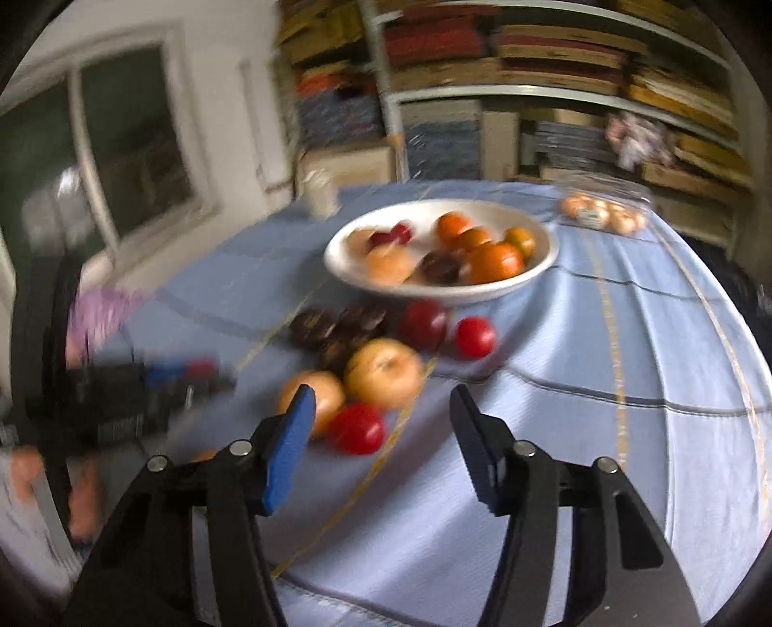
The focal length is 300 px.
Would a coin placed midway between the small red tomato at 357,429 and the orange fruit at 491,262 be on the right of the orange fruit at 491,262 in the photo?
No
If the image is cropped to the columns between its left edge and the small red tomato at 357,429's center, is the orange fruit at 491,262's center inside the crop?
No
Suppose the gripper picks items starting from the bottom of the frame and working up. Which of the orange fruit at 491,262 or the small red tomato at 357,429 does it pick second?
The orange fruit
Suppose the lens is sharp at the distance of the orange fruit at 491,262. Is the small red tomato at 357,429 blurry from being behind the focus or in front of the focus?
In front of the focus
